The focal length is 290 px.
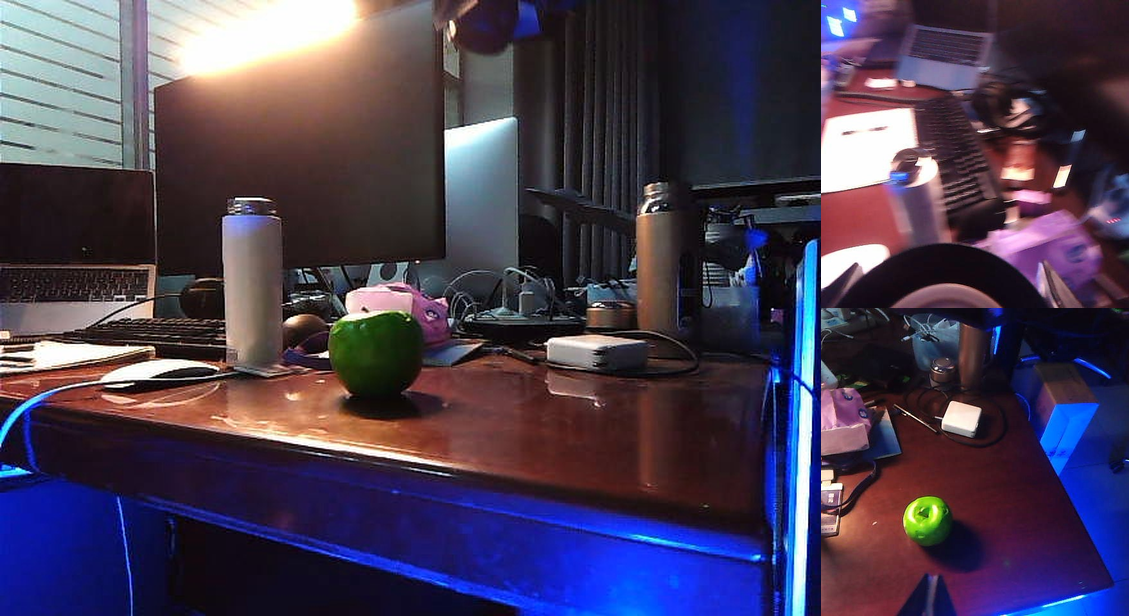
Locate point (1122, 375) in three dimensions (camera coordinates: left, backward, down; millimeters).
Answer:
(-1068, -2187, -628)

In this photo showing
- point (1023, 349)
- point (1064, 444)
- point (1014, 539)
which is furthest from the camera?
point (1023, 349)

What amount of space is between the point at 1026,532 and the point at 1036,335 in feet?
5.973

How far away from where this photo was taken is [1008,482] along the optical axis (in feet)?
1.981

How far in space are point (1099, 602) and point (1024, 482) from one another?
3.014 ft

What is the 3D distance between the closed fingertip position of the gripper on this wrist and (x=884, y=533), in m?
0.448

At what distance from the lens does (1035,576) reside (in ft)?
1.618

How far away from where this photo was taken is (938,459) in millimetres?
622

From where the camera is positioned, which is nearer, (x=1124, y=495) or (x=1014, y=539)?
(x=1014, y=539)

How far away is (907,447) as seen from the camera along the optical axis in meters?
0.633

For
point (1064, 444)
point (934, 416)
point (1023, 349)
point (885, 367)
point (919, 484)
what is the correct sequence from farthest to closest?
point (1023, 349)
point (1064, 444)
point (885, 367)
point (934, 416)
point (919, 484)

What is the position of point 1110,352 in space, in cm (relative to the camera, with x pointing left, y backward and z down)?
(-100.8, -223.5, -82.0)

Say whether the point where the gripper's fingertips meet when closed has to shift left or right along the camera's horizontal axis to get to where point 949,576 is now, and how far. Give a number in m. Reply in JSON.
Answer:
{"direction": "left", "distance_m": 0.028}

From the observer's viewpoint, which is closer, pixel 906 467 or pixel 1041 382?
pixel 906 467

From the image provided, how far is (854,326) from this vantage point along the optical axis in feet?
2.888

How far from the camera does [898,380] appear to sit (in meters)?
0.752

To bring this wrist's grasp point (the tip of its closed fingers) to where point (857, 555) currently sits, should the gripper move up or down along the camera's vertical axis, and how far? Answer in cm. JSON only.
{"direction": "down", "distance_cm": 11.8}

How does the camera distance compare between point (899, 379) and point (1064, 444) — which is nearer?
point (899, 379)

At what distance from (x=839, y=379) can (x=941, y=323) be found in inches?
12.67

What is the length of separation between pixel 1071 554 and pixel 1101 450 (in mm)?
1371

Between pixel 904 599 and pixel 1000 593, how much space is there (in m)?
0.152

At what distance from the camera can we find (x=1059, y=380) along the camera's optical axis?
30.88 inches

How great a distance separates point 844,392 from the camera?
60.5 centimetres

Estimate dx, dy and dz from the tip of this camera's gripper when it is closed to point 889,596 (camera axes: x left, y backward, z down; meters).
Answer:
(0.119, -0.354, 0.171)

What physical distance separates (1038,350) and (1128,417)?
0.735 m

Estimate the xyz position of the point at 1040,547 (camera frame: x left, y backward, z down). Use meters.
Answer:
(-0.116, -0.525, 0.152)

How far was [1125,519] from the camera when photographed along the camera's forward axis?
148.7 centimetres
